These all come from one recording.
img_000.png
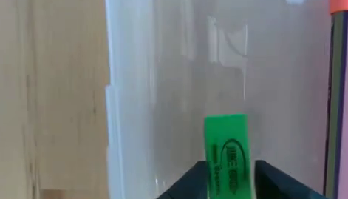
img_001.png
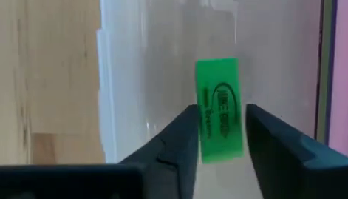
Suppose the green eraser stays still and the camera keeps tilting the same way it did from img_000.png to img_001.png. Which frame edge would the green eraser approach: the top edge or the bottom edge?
the top edge
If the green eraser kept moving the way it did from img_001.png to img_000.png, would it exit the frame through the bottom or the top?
the bottom
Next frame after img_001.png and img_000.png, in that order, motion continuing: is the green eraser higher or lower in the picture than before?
lower
